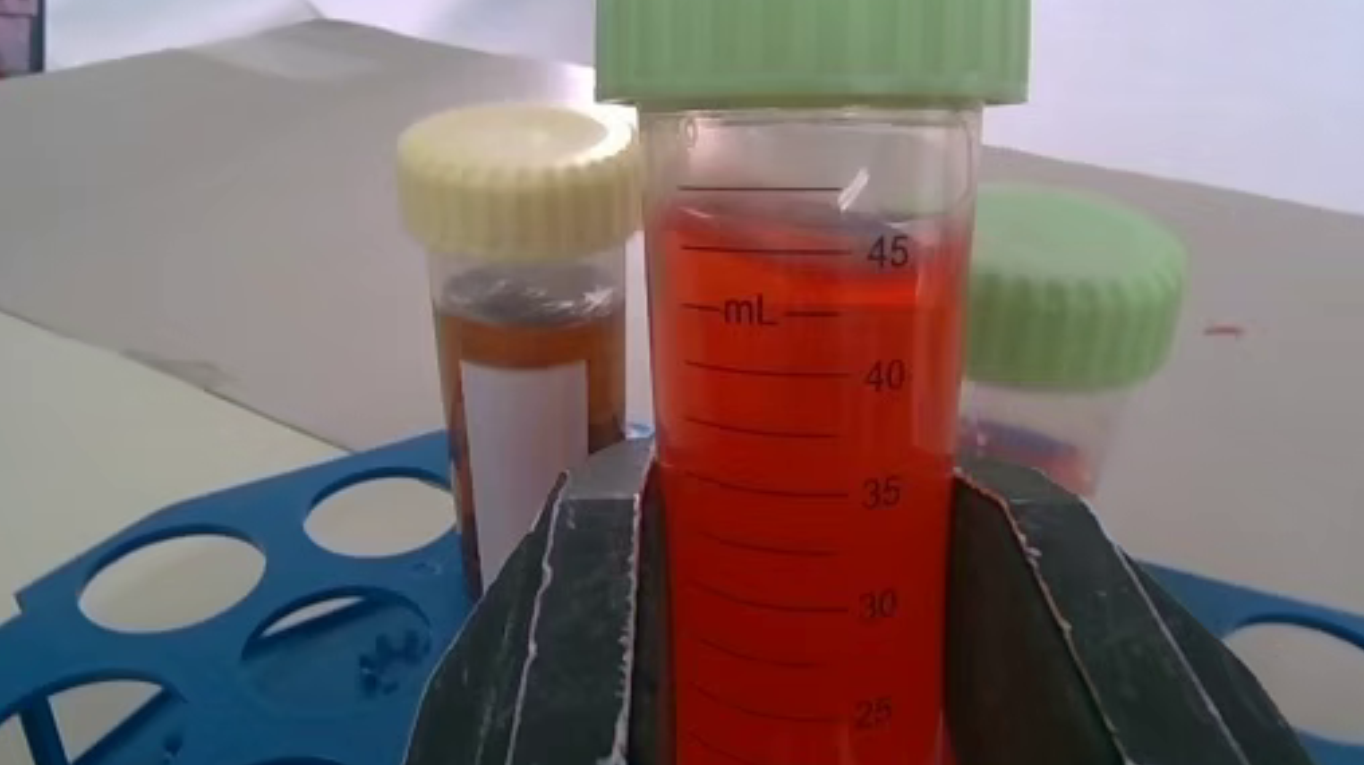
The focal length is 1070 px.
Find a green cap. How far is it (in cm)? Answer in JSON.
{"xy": [777, 9], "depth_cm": 7.2}
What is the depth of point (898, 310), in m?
0.078
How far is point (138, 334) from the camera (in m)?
0.353
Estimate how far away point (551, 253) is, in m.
0.146
